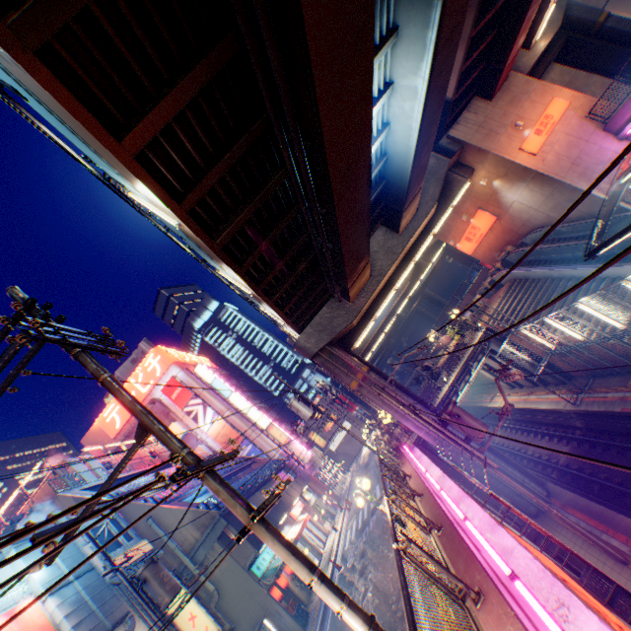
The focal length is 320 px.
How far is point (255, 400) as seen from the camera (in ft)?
180

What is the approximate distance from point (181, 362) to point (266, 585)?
34.7 m

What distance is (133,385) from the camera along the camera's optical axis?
147 ft

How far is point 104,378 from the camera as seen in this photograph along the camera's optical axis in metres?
4.90

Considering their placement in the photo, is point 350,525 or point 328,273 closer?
point 328,273

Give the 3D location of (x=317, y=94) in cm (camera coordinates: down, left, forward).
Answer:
(-442, -5, 630)

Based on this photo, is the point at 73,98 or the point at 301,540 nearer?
the point at 73,98

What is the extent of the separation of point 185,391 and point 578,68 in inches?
2040

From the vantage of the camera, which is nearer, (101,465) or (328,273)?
(328,273)

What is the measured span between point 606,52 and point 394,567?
35.8 metres

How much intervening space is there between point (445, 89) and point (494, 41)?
10.5 meters

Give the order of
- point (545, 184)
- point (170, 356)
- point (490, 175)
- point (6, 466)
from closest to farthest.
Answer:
point (545, 184), point (490, 175), point (170, 356), point (6, 466)

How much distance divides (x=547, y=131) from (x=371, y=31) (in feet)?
64.7

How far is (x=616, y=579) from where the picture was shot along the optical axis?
1053 centimetres

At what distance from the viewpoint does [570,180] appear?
1891cm

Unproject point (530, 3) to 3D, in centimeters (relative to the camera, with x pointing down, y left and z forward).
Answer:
(-1572, -1086, 1590)

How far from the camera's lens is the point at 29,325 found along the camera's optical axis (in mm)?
4457

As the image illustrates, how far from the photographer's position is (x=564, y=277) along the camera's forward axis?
19047 mm

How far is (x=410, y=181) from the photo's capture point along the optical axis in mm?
15617

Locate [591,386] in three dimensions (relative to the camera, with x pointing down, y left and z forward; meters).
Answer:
(4.09, -15.78, 18.06)

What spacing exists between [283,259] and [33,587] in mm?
15884

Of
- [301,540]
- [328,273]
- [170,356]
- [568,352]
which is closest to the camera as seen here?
[328,273]

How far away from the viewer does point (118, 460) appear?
28.9m
